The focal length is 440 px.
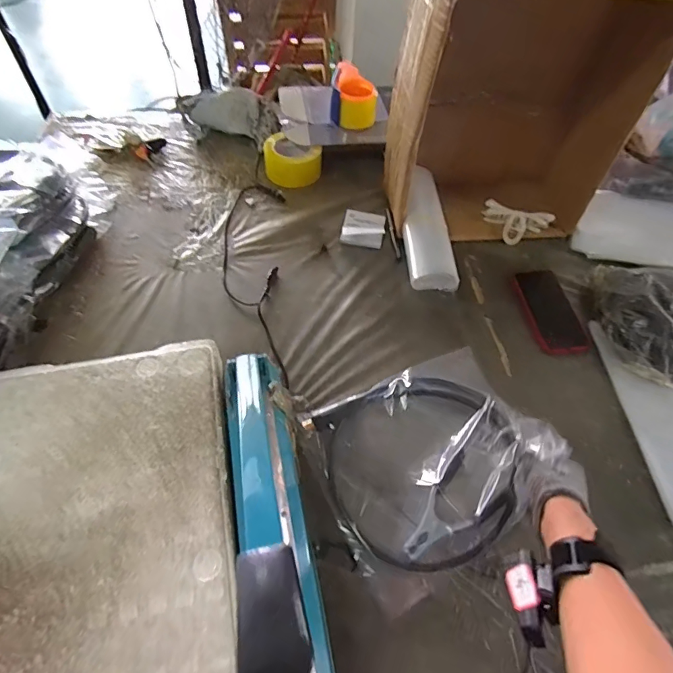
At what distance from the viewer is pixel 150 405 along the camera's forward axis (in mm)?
548

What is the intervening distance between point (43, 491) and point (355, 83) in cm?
87.8

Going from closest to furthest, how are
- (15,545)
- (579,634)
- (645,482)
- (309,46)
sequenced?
(579,634) → (15,545) → (645,482) → (309,46)

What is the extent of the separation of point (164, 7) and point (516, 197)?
1.00 metres

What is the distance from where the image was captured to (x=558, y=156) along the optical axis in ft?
2.86

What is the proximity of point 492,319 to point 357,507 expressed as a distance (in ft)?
1.26

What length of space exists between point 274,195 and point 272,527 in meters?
0.65

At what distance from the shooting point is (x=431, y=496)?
0.54 metres

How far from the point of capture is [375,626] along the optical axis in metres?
0.48

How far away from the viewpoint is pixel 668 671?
26.2cm

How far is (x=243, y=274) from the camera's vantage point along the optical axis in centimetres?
76.1

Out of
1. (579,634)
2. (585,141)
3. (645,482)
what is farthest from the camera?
(585,141)

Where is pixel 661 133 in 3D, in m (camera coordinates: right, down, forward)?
(0.679, -0.424, 0.920)

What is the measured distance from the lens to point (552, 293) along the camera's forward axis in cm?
76.4

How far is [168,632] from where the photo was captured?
0.41 meters

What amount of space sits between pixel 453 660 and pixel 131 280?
0.70 m

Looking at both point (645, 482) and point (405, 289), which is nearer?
point (645, 482)

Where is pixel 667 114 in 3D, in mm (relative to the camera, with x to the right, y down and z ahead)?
(683, -457, 911)

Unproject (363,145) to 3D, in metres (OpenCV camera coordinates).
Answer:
(0.057, -0.411, 0.948)

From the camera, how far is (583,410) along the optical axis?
2.085 ft

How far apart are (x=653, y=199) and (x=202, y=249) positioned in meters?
0.91

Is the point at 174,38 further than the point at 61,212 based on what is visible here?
Yes

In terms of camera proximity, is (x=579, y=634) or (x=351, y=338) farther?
(x=351, y=338)
